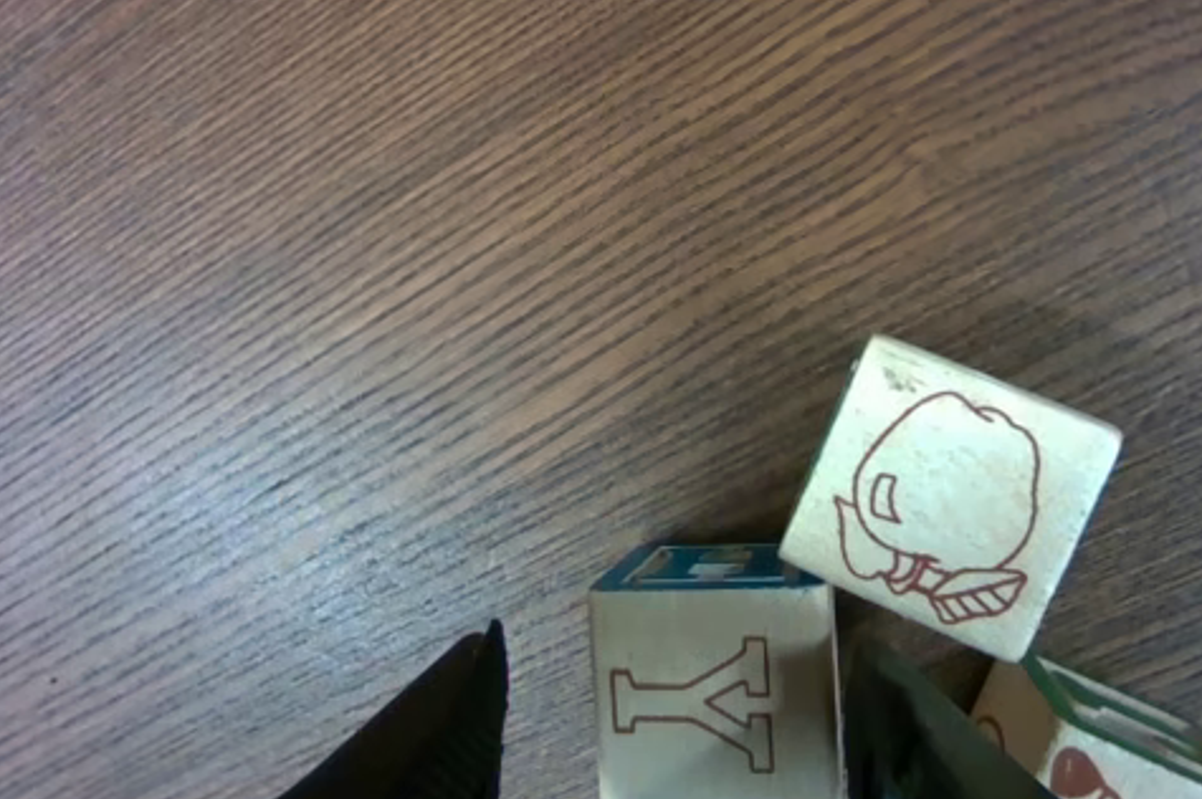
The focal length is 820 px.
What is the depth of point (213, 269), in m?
0.145
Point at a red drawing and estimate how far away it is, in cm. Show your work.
Location: (719, 704)
Edges: (614, 710), (770, 705)
Size in pixels = √((770 - 614)² + (710 - 705)²) = 156 px
Actual size ≈ 1.9 cm
Depth = focal length × actual size / size in pixels = 820 × 1.9 / 156 = 10.0 cm
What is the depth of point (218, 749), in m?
0.145
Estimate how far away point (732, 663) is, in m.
0.098
